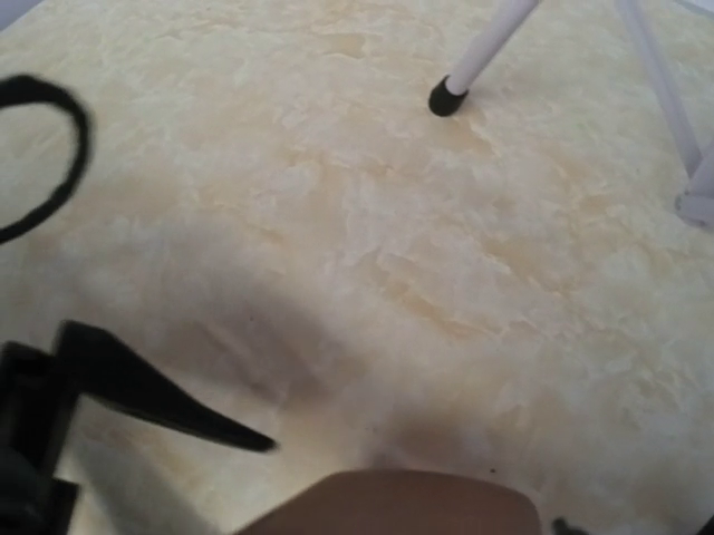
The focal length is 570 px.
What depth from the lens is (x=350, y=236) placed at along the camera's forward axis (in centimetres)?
31.2

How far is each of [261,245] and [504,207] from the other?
0.14 metres

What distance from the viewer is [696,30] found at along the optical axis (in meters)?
0.36

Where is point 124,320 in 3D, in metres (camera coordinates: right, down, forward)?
(-0.127, 0.029, 0.304)

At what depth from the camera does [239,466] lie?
25.7 centimetres

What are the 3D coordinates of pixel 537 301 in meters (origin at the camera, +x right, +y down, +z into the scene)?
(0.094, 0.017, 0.280)

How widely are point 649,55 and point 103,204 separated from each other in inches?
12.73

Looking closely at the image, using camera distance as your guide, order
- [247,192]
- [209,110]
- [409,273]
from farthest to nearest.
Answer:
[209,110] → [247,192] → [409,273]

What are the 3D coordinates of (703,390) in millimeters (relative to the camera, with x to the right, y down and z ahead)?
(169, 59, 244)

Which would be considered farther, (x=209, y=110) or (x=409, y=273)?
(x=209, y=110)

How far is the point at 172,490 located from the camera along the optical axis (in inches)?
10.01

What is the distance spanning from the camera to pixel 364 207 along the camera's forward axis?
32.1 cm

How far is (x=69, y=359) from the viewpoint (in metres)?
0.17

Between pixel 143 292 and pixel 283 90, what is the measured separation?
167 mm

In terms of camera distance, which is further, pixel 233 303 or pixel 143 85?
pixel 143 85

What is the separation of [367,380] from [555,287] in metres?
0.11

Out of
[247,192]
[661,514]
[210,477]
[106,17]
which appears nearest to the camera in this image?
[661,514]

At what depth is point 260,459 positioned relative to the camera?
0.844 ft

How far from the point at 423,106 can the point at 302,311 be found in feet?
0.52

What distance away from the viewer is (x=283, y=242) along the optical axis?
1.037 ft

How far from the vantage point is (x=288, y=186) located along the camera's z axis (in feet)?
1.10

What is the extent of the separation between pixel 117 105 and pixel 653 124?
371mm

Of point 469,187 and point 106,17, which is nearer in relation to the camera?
point 469,187
